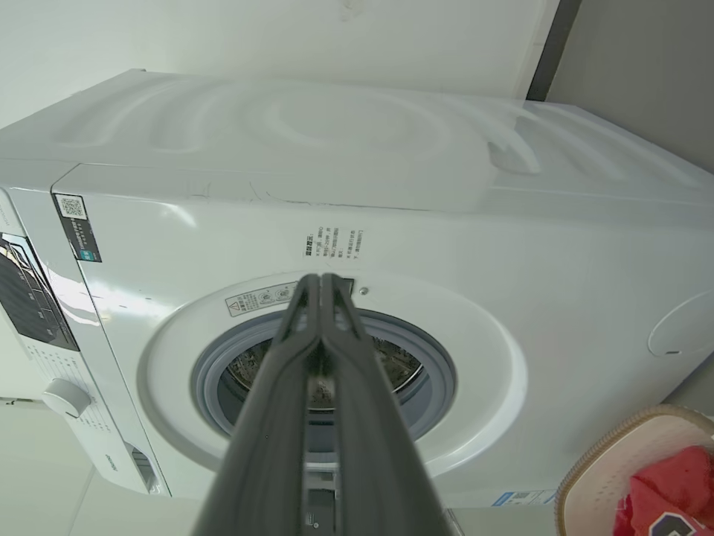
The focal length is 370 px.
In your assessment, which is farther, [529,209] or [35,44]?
[35,44]

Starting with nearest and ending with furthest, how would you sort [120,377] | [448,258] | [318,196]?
[318,196] < [448,258] < [120,377]

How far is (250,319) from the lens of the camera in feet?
1.243

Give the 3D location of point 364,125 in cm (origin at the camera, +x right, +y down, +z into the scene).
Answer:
(0.9, -18.5, 47.6)

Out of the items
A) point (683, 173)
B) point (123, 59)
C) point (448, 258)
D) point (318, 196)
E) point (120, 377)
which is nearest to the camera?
point (318, 196)

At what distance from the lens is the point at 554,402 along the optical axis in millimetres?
483

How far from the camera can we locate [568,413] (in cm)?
50.4

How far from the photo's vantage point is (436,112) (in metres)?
0.585

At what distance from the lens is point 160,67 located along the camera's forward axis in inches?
27.89

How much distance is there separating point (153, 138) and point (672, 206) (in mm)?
514

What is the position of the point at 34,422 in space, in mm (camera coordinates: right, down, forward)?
(-1164, 563, 1181)

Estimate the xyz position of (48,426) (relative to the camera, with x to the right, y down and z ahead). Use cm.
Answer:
(-109.3, 56.6, 116.8)

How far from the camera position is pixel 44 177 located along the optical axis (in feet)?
0.871

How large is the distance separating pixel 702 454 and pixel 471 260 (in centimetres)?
37.1

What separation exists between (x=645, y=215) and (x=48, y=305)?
22.31 inches

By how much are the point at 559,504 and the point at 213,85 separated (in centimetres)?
80.4

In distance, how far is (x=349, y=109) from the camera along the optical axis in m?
0.535

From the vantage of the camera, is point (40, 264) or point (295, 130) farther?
point (295, 130)

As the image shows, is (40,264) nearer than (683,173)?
Yes

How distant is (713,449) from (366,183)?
0.488 m

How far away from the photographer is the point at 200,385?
17.21 inches

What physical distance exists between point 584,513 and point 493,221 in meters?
0.471

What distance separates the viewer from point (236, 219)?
11.16 inches
